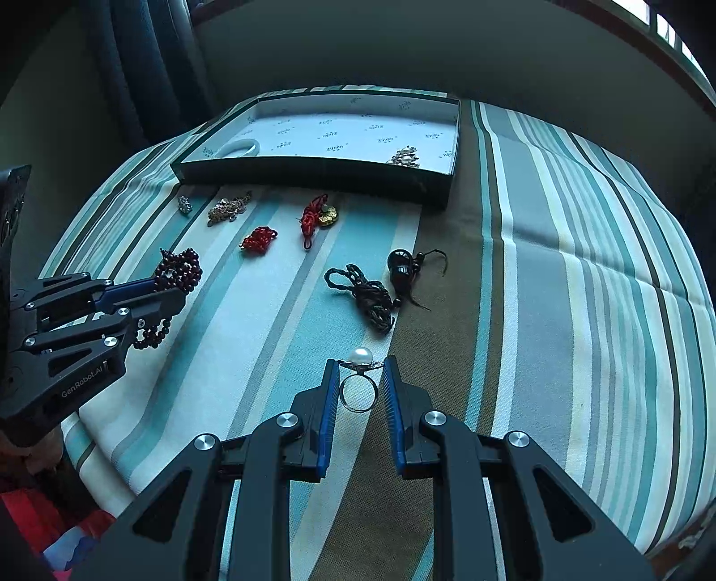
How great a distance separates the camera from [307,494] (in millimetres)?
115

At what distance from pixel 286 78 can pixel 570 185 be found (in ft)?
2.865

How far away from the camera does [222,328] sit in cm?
17.1

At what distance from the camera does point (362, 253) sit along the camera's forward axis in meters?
0.195

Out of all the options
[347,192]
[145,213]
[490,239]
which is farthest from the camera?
[145,213]

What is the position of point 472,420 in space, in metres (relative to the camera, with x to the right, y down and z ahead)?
(0.061, 0.066, 0.130)

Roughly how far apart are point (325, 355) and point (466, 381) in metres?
0.083

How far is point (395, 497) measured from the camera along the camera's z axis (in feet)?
0.369

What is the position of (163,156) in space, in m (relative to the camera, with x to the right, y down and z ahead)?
(-0.376, -0.272, 0.364)

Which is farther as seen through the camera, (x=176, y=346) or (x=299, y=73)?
(x=299, y=73)

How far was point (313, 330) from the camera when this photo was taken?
166mm

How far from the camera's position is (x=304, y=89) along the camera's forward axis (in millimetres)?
494

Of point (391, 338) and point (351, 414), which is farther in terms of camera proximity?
point (391, 338)

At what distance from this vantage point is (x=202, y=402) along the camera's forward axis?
5.68 inches

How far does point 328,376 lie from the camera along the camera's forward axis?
0.108 meters

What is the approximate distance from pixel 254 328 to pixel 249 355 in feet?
0.062

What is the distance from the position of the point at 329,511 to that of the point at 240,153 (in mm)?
389
